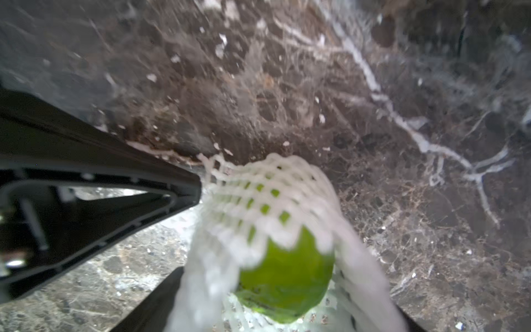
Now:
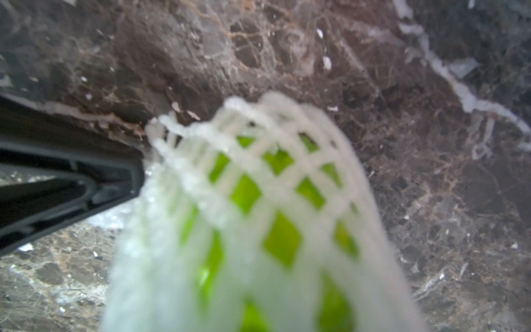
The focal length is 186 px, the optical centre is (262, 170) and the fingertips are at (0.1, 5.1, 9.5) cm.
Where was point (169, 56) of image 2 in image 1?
[214, 113]
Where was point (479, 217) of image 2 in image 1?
[439, 228]
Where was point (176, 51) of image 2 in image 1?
[219, 110]
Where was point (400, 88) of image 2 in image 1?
[374, 136]
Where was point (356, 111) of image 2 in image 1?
[343, 150]
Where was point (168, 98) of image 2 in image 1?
[212, 140]
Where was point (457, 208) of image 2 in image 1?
[422, 221]
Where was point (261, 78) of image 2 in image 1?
[276, 128]
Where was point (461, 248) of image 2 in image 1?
[427, 252]
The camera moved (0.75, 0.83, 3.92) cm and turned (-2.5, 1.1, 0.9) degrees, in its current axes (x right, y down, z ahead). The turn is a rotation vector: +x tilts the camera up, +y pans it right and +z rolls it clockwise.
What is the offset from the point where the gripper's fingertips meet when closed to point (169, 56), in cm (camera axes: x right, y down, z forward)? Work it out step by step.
Same point in image 1: (214, 113)
Lens distortion: small
Corrected for the turn = (214, 113) rotated by (2.5, -1.1, -0.9) degrees = (208, 104)
Parallax in y = 104 - 56 = 48 px
Pixels from centre = 104 - 170 = -66 px
Depth = (focal length * move down - pixels from centre * move ahead) / parallax = (186 * 0.83 - (-66) * 3.92) / 48 = (154.38 - (-258.72)) / 48 = 413.1 / 48 = 8.6 cm
Right of the camera: about -4.3 cm
Down from the camera: about -4.9 cm
From the fingertips = (right, down, depth) - fingertips = (-4.3, -4.9, 8.6) - (0.1, 5.1, 9.5) = (-4.4, -10.0, -0.9) cm
Would the fingertips close on that exact spot? no
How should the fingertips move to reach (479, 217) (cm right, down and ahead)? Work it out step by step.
Same point in image 1: (439, 228)
Lens distortion: small
Corrected for the turn = (439, 228) rotated by (2.5, -1.1, -0.9) degrees = (431, 216)
Parallax in x = 431 - 479 = -48 px
Pixels from centre = 431 - 262 = 169 px
Depth = (focal length * move right - pixels from centre * move ahead) / parallax = (186 * 0.75 - 169 * 3.92) / (-48) = (139.5 - 662.48) / (-48) = -522.98 / (-48) = 10.9 cm
Right of the camera: about 12.7 cm
Down from the camera: about 2.5 cm
From the fingertips = (right, down, depth) - fingertips = (12.7, 2.5, 10.9) - (0.1, 5.1, 9.5) = (12.6, -2.6, 1.4) cm
Would the fingertips close on that exact spot? no
